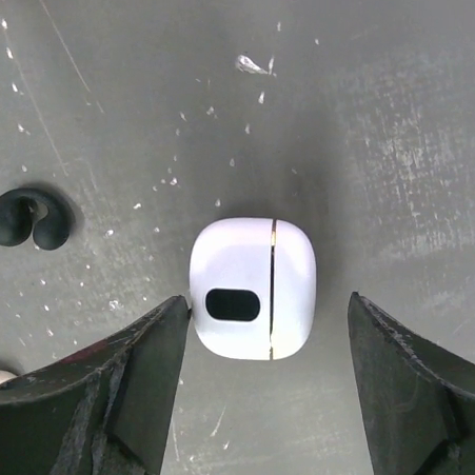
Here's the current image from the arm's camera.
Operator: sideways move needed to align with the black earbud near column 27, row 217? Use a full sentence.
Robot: Taken left-right from the claw, the black earbud near column 27, row 217 is located 0.088m to the left.
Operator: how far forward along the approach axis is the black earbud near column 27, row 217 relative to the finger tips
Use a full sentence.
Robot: The axial distance from the jaws to the black earbud near column 27, row 217 is 0.026m.
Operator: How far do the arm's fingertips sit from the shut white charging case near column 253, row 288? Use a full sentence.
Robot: The shut white charging case near column 253, row 288 sits 0.013m from the gripper's fingertips.
